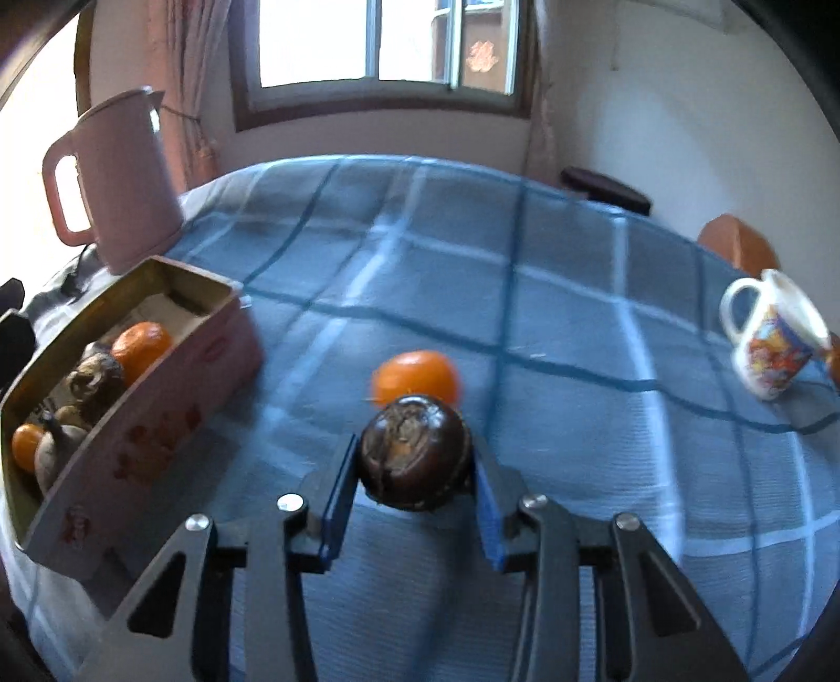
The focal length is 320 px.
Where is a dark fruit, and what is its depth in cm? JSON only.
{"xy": [415, 459], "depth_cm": 9.7}
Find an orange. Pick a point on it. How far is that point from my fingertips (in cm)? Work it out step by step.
Where the fingertips would meet: pixel (413, 447), depth ≈ 12.9 cm
Orange: pixel (415, 381), depth ≈ 13.7 cm
Ahead = object depth − fingertip depth = 13.7 − 12.9 = 0.8 cm
Right of the fingertips ≈ 0.1 cm
Down from the fingertips ≈ -2.7 cm
Distance = √(ahead² + right² + down²) = √(0.8² + 0.1² + (-2.7)²) = 2.8 cm
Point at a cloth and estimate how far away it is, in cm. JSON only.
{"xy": [525, 315], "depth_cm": 21.4}
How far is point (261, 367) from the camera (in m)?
0.174
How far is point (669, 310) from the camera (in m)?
0.226
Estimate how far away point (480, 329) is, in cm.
20.2
